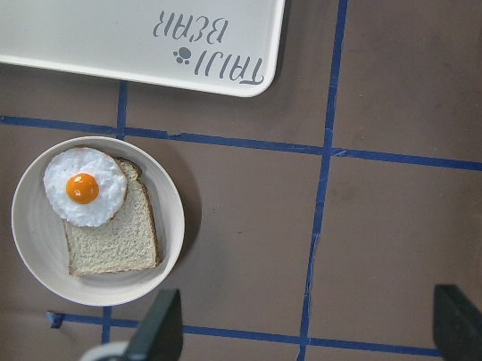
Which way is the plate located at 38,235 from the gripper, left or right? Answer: Left, I think.
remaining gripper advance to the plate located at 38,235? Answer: Close to 32 centimeters.
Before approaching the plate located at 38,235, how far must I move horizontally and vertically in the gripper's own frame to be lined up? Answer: It's 29 centimeters left and 8 centimeters down.
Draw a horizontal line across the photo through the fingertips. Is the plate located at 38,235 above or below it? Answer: In the photo, the plate located at 38,235 is above the fingertips.
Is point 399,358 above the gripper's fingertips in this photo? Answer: No.
